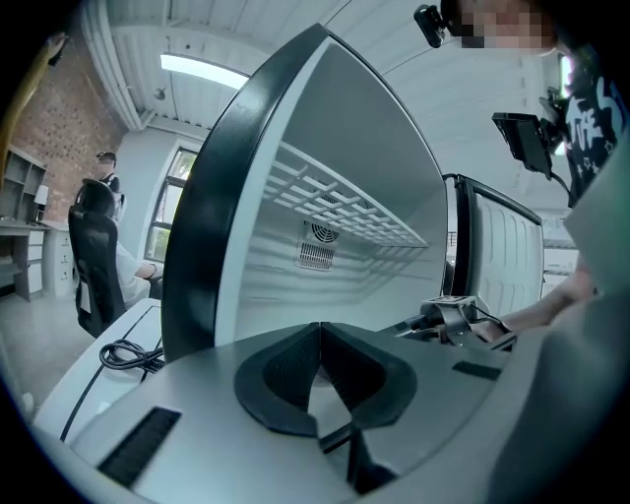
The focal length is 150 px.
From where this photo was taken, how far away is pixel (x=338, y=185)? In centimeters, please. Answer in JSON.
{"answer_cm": 13.8}
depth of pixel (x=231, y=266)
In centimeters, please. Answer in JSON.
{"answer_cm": 5.3}
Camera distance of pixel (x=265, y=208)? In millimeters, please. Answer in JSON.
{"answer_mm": 250}
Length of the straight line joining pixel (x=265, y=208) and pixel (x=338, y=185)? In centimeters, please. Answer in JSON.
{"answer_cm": 15.8}
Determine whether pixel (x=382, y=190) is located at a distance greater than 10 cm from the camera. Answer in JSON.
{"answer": true}
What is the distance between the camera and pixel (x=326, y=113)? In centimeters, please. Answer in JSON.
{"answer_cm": 17.3}
